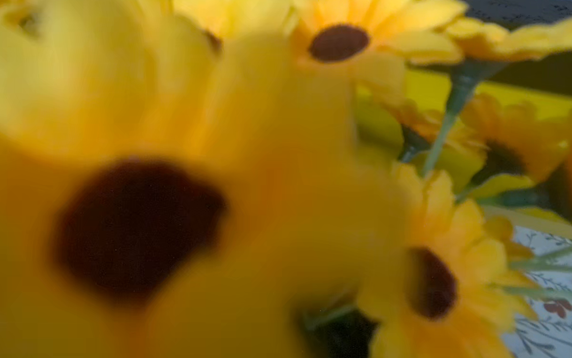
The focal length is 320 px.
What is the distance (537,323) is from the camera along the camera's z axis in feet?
0.58

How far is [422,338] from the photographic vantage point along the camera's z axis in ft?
0.21

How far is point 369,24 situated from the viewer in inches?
3.26

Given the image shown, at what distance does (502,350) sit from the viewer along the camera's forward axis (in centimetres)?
6.8
